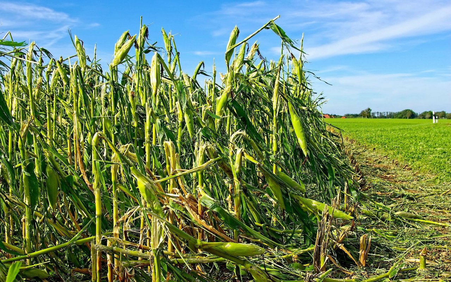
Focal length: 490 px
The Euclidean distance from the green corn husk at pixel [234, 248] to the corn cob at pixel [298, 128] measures 0.65 m.
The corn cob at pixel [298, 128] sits 2.15 m from the camera.
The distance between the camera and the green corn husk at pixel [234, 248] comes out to 1.77 m.
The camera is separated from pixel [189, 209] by 1.95 m.
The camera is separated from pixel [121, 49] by 2.20 m.
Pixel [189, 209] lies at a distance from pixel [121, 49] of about 0.79 m.
